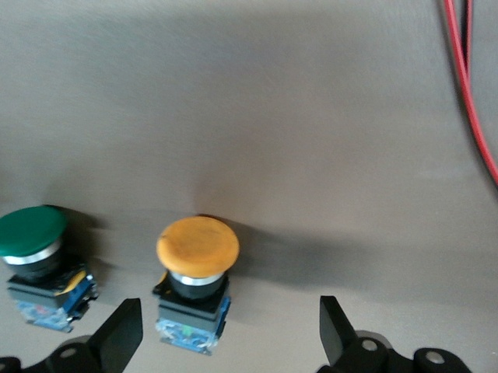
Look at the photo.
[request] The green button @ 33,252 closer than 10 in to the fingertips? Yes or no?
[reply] yes
